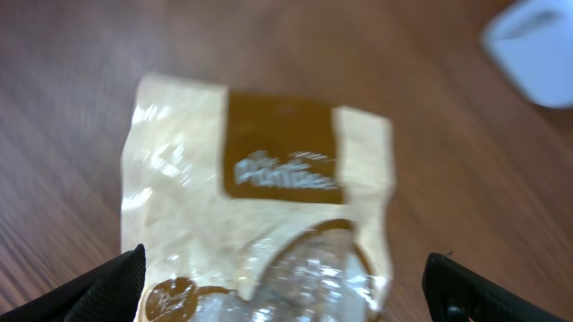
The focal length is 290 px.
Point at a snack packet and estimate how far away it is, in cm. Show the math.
Location: (257, 170)
Edge pixels: (123, 198), (389, 198)
Size in pixels = 389 - 123 = 266 px
Actual size ~ 16.1 cm
Depth = focal length * actual size / size in pixels = 290 * 16.1 / 266 = 17.6 cm
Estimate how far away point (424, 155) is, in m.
0.209
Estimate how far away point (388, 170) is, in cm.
19.9
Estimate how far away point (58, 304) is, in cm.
6.1
